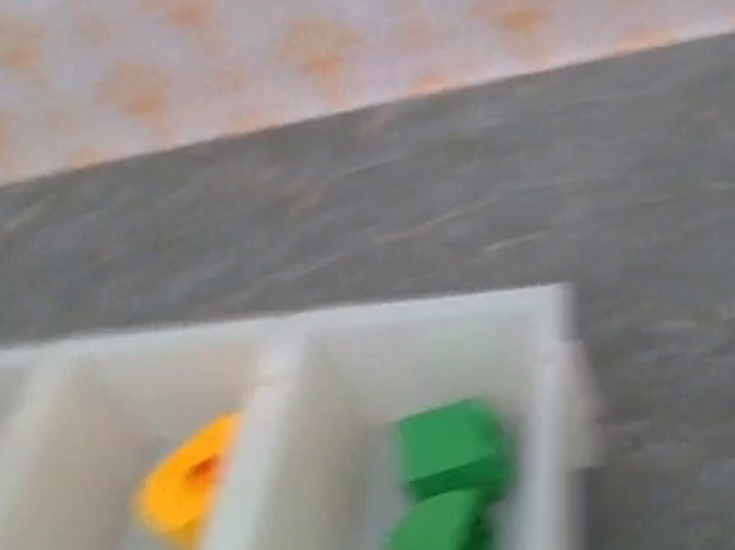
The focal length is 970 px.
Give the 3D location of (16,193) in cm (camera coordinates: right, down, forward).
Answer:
(-26.2, -6.2, 74.0)

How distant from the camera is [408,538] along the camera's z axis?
0.379 metres

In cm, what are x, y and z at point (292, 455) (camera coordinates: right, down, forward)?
(-2.9, 7.0, 38.5)

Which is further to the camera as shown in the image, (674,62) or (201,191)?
(201,191)

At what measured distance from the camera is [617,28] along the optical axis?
0.605m

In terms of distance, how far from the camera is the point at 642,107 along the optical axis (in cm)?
55.0

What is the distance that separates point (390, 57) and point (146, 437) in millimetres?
303

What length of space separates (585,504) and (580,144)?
22.7 cm

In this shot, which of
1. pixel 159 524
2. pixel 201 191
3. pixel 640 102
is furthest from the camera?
pixel 201 191

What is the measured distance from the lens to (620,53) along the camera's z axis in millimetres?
596

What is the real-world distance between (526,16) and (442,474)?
0.338 m

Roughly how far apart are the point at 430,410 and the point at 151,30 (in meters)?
0.379

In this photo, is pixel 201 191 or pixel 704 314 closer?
pixel 704 314

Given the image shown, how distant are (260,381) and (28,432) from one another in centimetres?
11.0

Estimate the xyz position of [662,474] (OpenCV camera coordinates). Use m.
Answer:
(0.122, 0.082, 0.396)

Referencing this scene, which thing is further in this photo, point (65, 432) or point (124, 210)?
point (124, 210)

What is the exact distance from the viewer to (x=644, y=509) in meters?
0.389

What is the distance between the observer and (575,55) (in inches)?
23.98

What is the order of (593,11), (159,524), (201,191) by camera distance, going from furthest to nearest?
(201,191), (593,11), (159,524)

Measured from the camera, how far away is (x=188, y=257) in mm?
609

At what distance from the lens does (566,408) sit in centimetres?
35.2

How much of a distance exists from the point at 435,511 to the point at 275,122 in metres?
0.368

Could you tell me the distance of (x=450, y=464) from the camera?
15.54 inches
